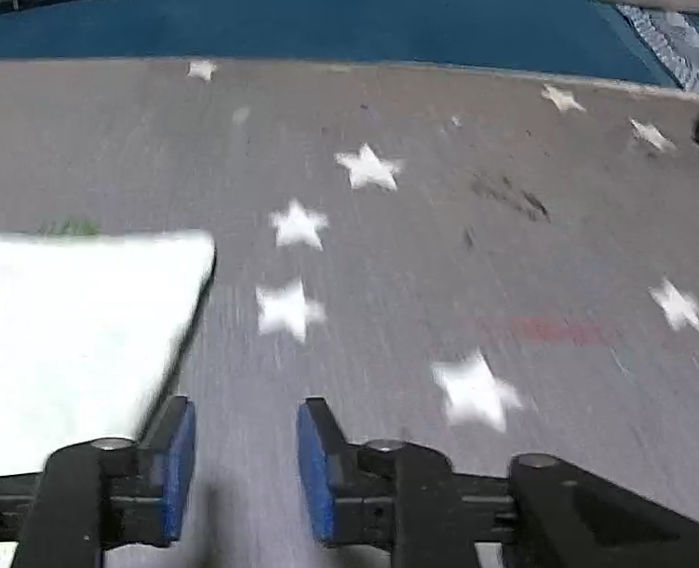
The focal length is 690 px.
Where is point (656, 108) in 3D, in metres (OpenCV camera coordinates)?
(0.184, -0.099, 0.373)

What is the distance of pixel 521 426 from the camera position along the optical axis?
218 millimetres

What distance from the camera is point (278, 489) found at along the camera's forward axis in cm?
19.8

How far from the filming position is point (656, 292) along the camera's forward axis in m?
0.265

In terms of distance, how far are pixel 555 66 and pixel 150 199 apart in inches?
39.28

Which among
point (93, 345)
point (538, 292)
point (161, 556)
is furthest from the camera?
point (538, 292)

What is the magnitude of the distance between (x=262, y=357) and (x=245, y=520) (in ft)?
0.200

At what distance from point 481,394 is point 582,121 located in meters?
0.194

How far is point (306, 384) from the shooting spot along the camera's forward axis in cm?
22.5

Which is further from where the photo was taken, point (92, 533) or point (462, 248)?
point (462, 248)

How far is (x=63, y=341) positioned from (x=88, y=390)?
0.085ft

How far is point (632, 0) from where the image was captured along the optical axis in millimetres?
1363

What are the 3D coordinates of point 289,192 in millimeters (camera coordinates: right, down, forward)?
(-26, -39, 297)

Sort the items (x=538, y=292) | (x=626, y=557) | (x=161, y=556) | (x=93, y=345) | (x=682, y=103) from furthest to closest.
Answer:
(x=682, y=103) > (x=538, y=292) > (x=93, y=345) > (x=161, y=556) > (x=626, y=557)

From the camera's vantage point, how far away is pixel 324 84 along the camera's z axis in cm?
36.6

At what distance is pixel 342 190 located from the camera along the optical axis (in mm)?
300

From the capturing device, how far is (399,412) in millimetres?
220

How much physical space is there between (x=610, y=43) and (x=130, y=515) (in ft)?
4.389

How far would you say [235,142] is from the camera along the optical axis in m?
0.322

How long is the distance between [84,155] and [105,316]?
11.5 centimetres

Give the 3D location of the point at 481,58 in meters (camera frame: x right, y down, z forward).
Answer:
(0.232, -0.376, 1.120)

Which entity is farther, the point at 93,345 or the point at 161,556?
the point at 93,345

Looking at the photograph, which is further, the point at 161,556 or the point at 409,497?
the point at 161,556
